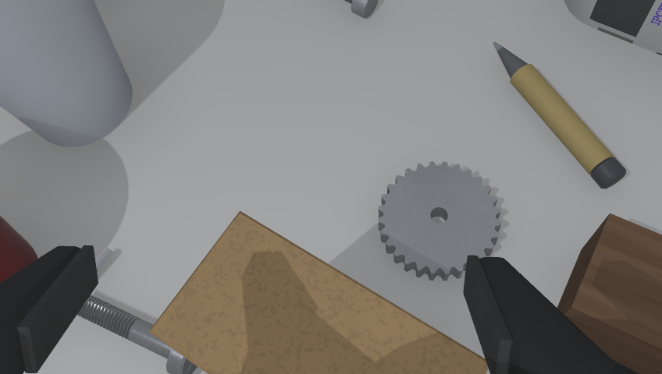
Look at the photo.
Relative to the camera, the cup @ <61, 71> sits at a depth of 263 mm.
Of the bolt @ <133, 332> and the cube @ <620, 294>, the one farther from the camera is the bolt.
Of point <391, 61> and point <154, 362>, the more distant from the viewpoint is point <391, 61>.
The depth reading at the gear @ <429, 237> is 269 mm.
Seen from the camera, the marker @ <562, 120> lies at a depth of 285 mm.
